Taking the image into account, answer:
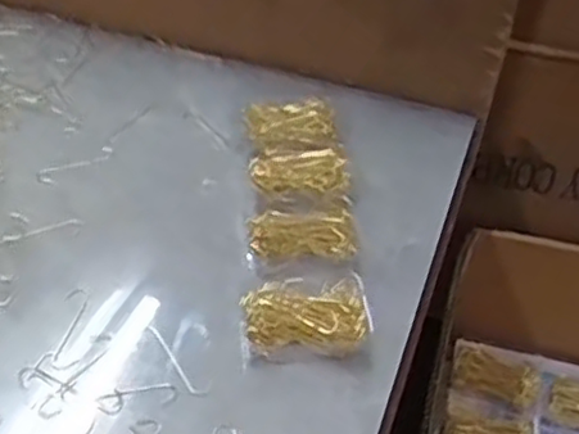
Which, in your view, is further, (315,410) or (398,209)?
(398,209)

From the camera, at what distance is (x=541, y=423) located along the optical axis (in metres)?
0.711

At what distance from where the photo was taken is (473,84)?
73.3cm

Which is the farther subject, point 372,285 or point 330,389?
point 372,285

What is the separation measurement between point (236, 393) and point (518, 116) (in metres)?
0.484

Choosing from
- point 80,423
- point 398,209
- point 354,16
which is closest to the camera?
point 80,423

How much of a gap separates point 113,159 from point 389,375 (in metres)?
0.294

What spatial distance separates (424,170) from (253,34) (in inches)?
9.82

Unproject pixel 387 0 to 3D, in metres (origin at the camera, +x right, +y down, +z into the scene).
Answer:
(0.081, -0.179, 0.679)

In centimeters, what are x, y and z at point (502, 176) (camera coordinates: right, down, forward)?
(20.7, -3.9, 79.3)

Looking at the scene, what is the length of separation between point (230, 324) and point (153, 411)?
0.239 ft

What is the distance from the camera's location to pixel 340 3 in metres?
0.693

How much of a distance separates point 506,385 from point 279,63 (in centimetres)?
37.5

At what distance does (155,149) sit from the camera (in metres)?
0.670

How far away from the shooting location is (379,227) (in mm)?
590

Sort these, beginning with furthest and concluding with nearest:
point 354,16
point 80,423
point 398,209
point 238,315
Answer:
1. point 354,16
2. point 398,209
3. point 238,315
4. point 80,423

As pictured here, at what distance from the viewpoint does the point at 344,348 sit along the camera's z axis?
0.496 meters

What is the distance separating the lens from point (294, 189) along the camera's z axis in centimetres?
61.2

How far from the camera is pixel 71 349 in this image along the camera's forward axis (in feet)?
1.628

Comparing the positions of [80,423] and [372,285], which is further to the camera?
[372,285]

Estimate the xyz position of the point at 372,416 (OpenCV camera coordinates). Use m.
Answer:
(0.048, 0.115, 0.472)

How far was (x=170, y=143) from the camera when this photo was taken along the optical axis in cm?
67.9

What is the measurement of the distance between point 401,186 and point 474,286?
0.515 ft
